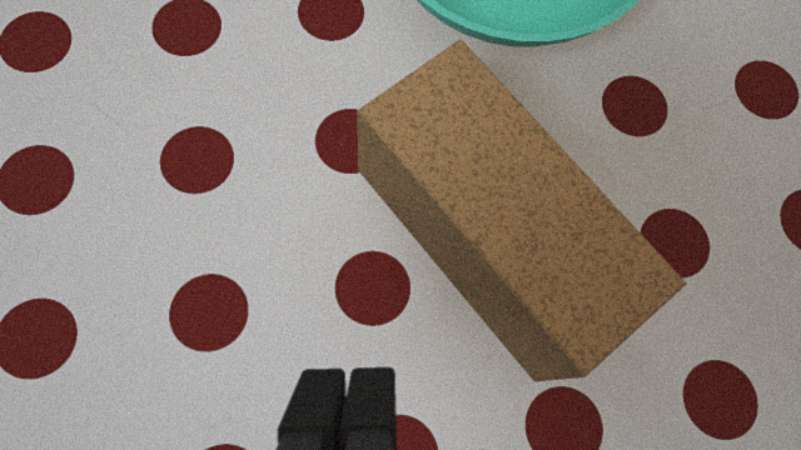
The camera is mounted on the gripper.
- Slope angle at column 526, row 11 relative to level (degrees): 0
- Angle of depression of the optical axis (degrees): 74
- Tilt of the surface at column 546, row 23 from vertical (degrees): 57
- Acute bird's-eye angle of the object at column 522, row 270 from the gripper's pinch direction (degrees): 52
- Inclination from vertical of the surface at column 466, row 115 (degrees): 90
